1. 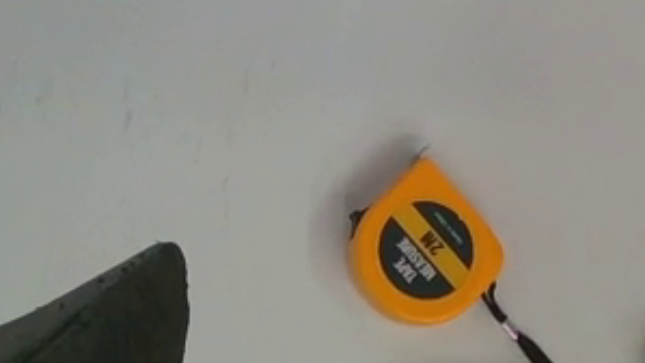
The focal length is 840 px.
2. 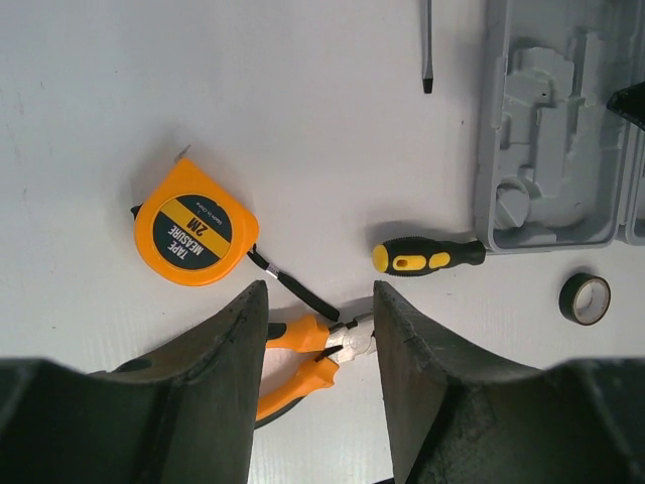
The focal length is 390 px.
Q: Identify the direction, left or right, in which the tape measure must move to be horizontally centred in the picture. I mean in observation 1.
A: left
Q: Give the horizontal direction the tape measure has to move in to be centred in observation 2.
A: right
